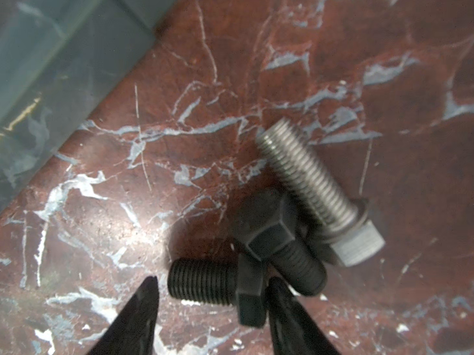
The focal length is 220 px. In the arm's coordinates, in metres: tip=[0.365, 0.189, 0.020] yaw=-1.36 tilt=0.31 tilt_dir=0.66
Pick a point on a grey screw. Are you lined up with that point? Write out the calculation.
Grey screw: at (201, 281)
Where the gripper would land: (207, 287)
Offset right in the picture ≈ -0.002 m
Offset up in the picture ≈ 0.005 m
Picture right, in the arm's axes = (cos(yaw), sin(yaw)) = (cos(-1.36), sin(-1.36)) = (0.209, -0.978)
Picture up, in the arm's axes = (-sin(yaw), cos(yaw)) = (0.978, 0.209)
Move = offset right × picture right + offset up × picture up = -0.002 × (0.209, -0.978) + 0.005 × (0.978, 0.209) = (0.004, 0.003) m
New position = tip + move = (0.365, 0.189) + (0.004, 0.003) = (0.369, 0.192) m
Distance to move = √(0.004² + 0.003²) = 0.005 m
Lined up (within 0.02 m)? 0.005 < 0.02, so yes
